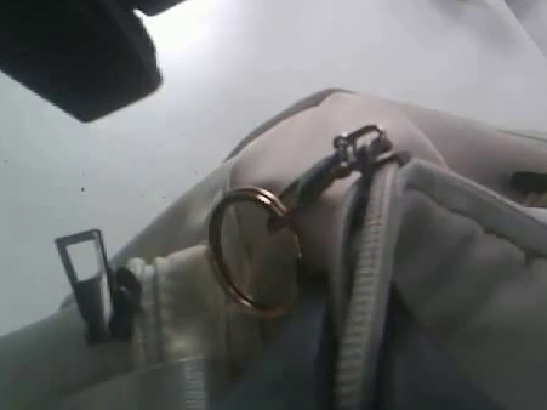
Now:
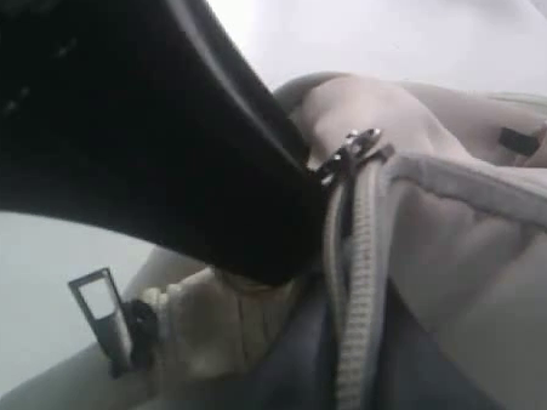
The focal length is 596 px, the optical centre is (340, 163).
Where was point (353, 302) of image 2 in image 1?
moved
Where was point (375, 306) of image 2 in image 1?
moved
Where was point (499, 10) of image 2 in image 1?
[500, 41]
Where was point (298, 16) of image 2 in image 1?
[301, 16]
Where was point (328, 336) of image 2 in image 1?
on the gripper
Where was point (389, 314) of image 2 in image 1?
on the gripper
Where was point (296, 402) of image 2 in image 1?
on the gripper
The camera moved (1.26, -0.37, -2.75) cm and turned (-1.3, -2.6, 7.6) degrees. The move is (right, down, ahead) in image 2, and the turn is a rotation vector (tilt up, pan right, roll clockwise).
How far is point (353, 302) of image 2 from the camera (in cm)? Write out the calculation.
Same point in image 1: it moved, so can't triangulate
Depth ≈ 10.1 cm
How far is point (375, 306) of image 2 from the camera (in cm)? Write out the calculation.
Same point in image 1: it moved, so can't triangulate
Depth ≈ 9.9 cm
